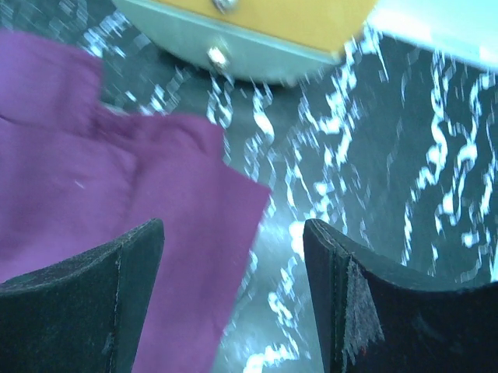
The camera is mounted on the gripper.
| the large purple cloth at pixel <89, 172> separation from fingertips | 20.1 centimetres. |
